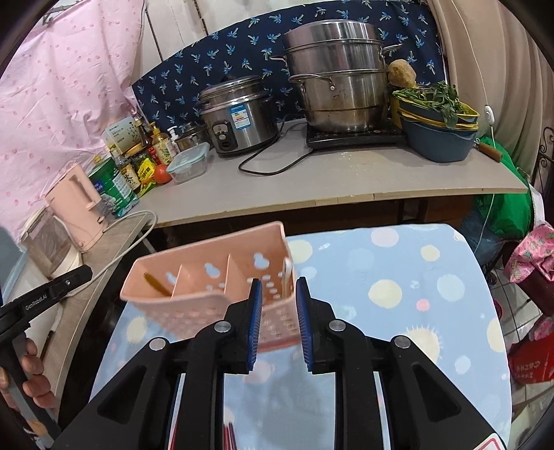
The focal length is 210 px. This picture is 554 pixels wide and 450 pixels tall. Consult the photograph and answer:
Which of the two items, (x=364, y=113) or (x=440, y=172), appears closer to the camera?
(x=440, y=172)

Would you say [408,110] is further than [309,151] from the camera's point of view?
No

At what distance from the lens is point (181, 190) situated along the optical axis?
0.614 metres

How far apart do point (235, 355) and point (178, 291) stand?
0.171m

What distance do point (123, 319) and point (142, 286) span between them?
9.28 inches

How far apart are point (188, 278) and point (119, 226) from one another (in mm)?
476

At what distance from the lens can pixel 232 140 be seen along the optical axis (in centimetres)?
62.6

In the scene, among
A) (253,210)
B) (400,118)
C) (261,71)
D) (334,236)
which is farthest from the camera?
(261,71)

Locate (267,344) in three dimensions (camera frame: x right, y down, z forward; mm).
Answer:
(-13, 135, 235)

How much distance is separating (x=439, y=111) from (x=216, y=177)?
0.611 metres

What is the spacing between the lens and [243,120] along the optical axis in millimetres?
594

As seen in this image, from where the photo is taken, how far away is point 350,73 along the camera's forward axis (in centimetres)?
37.9

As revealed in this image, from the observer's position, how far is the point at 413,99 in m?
0.343

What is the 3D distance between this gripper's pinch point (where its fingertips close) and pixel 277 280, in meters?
0.107

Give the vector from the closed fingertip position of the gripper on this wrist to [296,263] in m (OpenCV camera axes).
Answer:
(0.027, 0.013, 0.209)

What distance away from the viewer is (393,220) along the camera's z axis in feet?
1.813

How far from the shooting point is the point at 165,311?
17.8 centimetres

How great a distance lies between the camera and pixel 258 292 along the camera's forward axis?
0.107 meters

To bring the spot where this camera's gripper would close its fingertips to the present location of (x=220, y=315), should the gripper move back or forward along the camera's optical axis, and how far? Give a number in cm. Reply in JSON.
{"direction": "forward", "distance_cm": 5.2}

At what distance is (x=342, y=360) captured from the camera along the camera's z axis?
0.062 meters

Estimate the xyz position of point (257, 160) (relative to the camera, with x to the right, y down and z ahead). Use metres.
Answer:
(-0.063, -0.217, 0.617)

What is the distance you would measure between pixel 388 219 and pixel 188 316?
0.552 metres

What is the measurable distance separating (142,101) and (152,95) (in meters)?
0.078

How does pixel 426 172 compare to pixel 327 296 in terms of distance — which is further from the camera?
pixel 426 172

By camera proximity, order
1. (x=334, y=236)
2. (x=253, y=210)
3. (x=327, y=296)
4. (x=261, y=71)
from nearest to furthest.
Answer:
(x=327, y=296) < (x=334, y=236) < (x=253, y=210) < (x=261, y=71)

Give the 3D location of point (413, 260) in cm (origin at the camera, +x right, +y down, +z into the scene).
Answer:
(20.5, 4.2, 27.7)

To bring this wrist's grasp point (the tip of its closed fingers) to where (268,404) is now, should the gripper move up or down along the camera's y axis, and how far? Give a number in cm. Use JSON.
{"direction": "down", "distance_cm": 16.1}
